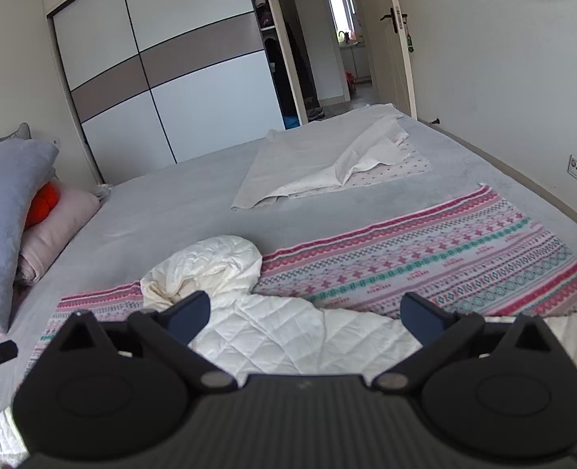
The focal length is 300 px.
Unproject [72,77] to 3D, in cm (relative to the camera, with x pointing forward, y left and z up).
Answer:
(166.1, 175.5, 122.1)

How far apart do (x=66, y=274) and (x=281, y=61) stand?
1825mm

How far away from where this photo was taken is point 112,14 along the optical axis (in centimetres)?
144.2

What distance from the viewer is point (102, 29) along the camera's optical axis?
1.493 meters

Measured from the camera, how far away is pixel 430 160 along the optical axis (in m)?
0.746

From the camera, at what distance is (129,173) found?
7.057 ft

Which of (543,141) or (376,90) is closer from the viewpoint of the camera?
(543,141)

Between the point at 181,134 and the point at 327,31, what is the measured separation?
2.391 m

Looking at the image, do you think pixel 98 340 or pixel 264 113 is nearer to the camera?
pixel 98 340

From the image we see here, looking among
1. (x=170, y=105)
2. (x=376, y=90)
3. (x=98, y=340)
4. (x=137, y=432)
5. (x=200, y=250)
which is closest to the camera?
(x=137, y=432)

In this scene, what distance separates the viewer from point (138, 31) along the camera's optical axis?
1553mm

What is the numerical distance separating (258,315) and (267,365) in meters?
0.097

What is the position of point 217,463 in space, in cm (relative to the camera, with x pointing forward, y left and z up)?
(3.6, 1.2, -3.6)

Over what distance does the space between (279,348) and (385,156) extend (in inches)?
24.51

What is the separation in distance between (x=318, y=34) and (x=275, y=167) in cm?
303.8

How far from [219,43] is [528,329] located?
7.032 ft

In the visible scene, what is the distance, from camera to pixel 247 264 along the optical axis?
0.521 metres

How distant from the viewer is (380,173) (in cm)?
76.3

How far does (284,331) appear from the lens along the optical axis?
410mm

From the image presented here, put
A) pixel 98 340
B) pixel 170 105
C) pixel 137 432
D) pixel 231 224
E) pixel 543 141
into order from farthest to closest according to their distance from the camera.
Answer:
pixel 170 105 → pixel 543 141 → pixel 231 224 → pixel 98 340 → pixel 137 432

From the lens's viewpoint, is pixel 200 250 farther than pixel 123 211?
No

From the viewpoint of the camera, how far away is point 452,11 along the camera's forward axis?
1059 mm

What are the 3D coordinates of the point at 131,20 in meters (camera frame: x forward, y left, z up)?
(1.499, 1.157, 1.509)
